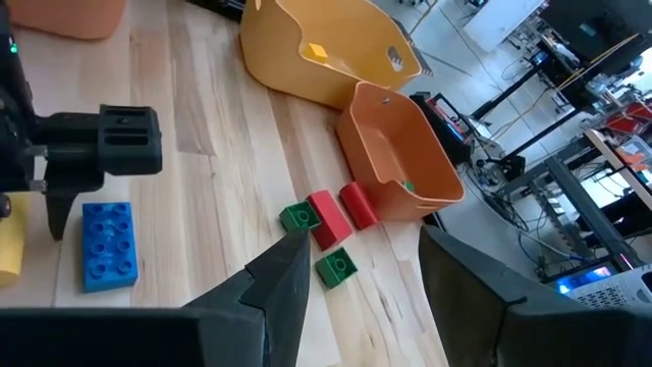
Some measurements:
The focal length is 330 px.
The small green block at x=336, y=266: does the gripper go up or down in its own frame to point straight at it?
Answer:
You'd move down.
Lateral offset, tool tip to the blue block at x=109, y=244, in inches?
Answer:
Should be 6.9 inches to the left.
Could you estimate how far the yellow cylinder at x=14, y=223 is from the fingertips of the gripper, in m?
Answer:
Around 0.250 meters, I'd say.
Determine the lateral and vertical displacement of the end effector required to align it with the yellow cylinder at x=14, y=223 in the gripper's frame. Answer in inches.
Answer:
Go 8.8 inches to the left and 1.8 inches down.
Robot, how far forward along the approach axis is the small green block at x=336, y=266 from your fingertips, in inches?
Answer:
Looks like 7.9 inches.
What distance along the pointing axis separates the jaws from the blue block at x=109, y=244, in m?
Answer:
Something like 0.115 meters.
